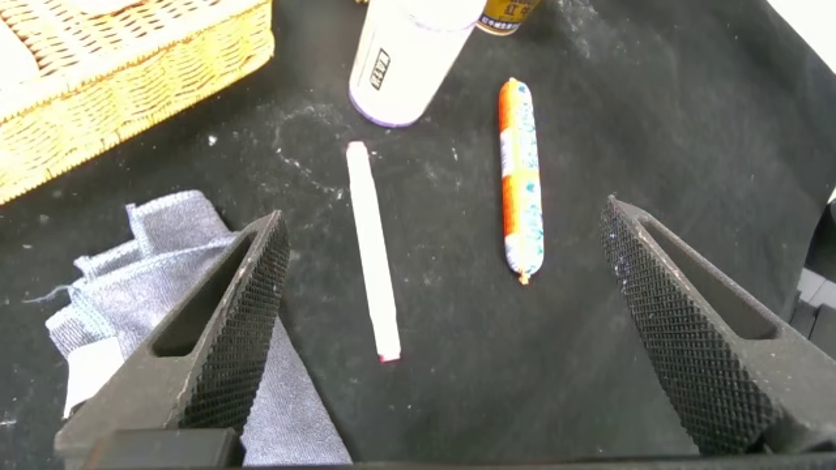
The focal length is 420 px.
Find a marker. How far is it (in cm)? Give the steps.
Pixel: (371, 248)
Endpoints: (355, 141), (390, 360)
Span in pixels = sqrt((390 - 355)^2 + (360 - 141)^2) = 222 px
Physical span ≈ 15.6 cm
Distance from the camera = focal length * physical span / span in pixels = 420 * 15.6 / 222 = 29.5 cm
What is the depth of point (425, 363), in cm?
27.8
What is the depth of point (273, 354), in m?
0.238
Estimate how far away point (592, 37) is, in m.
0.441
